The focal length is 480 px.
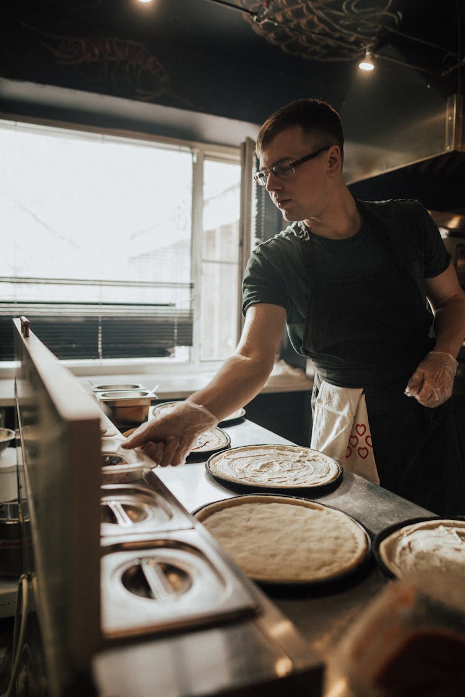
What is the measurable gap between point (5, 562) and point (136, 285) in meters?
1.87

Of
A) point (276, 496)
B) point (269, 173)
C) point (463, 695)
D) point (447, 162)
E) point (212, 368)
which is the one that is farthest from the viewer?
point (212, 368)

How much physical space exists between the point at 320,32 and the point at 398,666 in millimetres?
3496

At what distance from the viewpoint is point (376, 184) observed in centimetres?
330

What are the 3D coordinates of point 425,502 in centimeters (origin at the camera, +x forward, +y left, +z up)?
(172, -69, -55)

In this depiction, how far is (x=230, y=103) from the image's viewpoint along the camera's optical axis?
3.23 m

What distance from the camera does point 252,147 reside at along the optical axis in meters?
2.99

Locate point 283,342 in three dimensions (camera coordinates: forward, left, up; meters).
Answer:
(3.74, -0.40, 0.04)

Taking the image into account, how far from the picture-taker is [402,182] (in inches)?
126

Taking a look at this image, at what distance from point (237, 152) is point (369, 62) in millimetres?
1263

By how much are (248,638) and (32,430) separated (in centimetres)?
54

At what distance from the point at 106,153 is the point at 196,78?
761 millimetres

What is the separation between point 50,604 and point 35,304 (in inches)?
108

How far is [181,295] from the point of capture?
11.6 ft

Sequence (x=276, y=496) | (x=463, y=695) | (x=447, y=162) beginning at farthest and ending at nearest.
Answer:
(x=447, y=162) > (x=276, y=496) > (x=463, y=695)

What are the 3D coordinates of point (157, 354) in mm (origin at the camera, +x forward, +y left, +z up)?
(3484, 547, -41)

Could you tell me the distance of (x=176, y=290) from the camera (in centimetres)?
351

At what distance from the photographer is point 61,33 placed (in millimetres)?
2746

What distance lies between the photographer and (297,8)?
9.40ft

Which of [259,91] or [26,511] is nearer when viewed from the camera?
[26,511]

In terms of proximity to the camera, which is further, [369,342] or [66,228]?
[66,228]

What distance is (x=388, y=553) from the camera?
0.88 metres

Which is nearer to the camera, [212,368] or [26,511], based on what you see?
[26,511]
